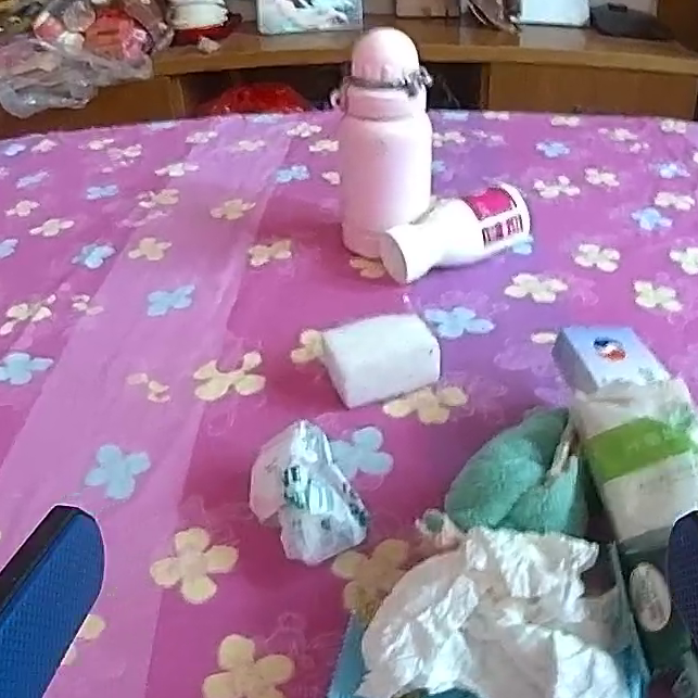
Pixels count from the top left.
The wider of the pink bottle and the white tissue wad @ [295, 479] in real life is the pink bottle.
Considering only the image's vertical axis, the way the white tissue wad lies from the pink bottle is down.
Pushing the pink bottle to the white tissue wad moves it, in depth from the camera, closer
